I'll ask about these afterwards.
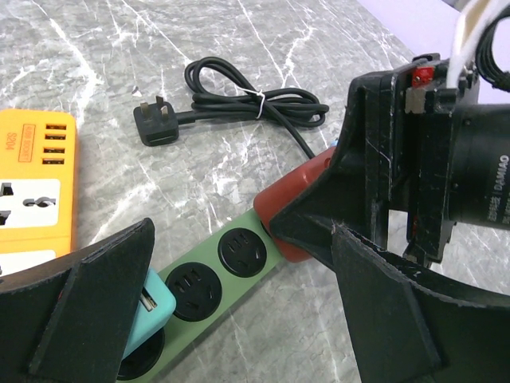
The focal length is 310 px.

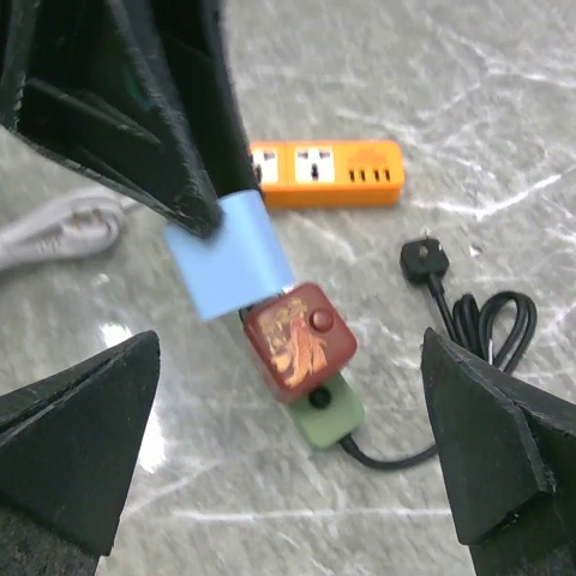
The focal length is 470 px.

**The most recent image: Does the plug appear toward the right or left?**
Right

